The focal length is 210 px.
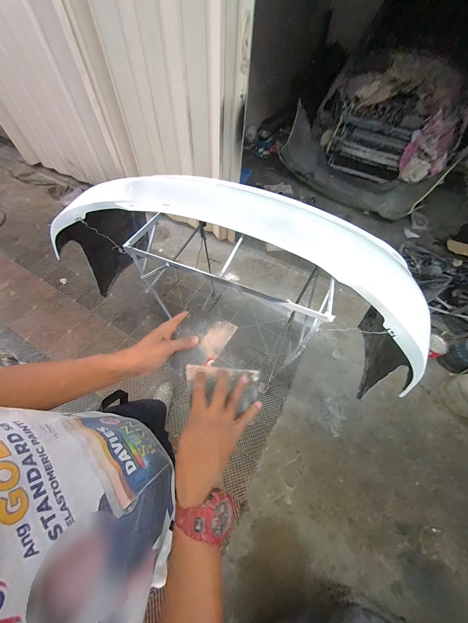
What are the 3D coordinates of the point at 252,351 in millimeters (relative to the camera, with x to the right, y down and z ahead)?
(140, 295, 1533)

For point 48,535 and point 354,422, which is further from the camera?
point 354,422

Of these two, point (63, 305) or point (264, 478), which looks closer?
point (264, 478)

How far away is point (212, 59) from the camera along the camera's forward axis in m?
0.995

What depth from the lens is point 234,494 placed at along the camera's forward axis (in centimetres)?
110.9

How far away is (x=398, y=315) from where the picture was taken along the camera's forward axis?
60.5 cm

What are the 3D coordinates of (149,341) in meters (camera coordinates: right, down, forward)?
(-0.148, 0.053, 0.363)

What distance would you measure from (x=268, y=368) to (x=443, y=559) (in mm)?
1226

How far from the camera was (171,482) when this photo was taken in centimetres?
40.3

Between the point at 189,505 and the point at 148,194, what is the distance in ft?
3.121

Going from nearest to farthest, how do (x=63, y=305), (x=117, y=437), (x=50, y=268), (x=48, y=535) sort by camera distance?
1. (x=48, y=535)
2. (x=117, y=437)
3. (x=63, y=305)
4. (x=50, y=268)

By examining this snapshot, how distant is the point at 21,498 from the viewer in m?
0.190

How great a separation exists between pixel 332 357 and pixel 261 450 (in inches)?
31.88

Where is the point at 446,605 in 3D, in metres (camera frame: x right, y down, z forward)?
(1.048, 1.451, 1.018)

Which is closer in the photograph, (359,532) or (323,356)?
(359,532)

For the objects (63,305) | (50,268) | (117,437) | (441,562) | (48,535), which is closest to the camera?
(48,535)

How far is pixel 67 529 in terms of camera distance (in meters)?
0.203

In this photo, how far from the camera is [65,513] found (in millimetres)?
211

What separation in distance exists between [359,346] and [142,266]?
5.250 feet

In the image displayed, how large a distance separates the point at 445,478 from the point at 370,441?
0.419 m

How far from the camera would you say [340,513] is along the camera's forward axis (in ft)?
3.633

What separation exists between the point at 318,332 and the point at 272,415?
2.304 feet

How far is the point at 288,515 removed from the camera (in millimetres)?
1103
